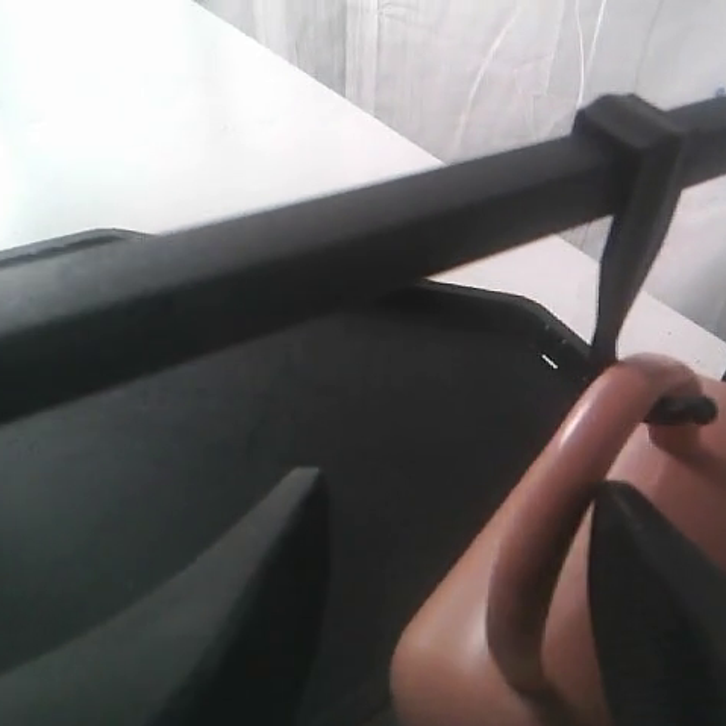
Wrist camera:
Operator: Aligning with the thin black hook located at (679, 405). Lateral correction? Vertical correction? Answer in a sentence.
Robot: You point straight at the thin black hook located at (679, 405) after moving 0.037 m right and 0.017 m up.
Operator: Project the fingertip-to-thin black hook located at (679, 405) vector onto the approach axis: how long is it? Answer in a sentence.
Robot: The approach-axis offset between the TCP and the thin black hook located at (679, 405) is 0.009 m.
